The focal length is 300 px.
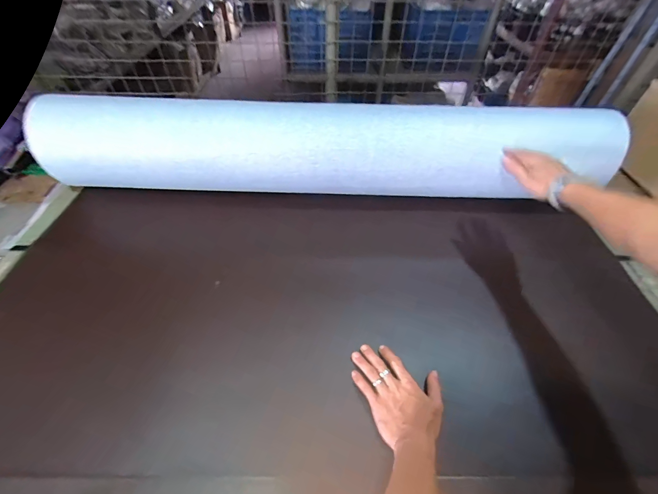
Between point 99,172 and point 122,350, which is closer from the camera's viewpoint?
point 122,350

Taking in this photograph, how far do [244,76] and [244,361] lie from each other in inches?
39.50

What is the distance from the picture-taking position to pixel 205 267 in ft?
2.247

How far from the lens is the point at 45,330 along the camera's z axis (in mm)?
559

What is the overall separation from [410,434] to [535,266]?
1.739 feet

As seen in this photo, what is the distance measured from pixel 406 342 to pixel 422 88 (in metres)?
1.564

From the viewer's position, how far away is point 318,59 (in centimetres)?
103.4

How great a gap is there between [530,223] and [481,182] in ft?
0.620

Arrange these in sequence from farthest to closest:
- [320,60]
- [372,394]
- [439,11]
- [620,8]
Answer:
1. [620,8]
2. [439,11]
3. [320,60]
4. [372,394]

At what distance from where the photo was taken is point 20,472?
430 millimetres

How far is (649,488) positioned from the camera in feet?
1.443

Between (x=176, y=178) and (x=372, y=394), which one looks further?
(x=176, y=178)

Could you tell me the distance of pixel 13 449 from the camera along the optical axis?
17.51 inches

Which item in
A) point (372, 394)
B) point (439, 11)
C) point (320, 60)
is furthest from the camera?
point (439, 11)

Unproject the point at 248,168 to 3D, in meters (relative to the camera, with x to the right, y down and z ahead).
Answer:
(-0.196, -0.192, 0.726)

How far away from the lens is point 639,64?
103.4 cm

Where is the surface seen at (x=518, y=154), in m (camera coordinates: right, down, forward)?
(0.367, -0.178, 0.575)

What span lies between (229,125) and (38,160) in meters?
0.449

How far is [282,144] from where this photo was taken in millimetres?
699

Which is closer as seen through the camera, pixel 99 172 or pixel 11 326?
pixel 11 326

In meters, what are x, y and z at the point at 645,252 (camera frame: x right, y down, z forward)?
(0.400, 0.006, 0.377)

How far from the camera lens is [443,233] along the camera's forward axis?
2.517 feet

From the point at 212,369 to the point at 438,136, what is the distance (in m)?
0.724
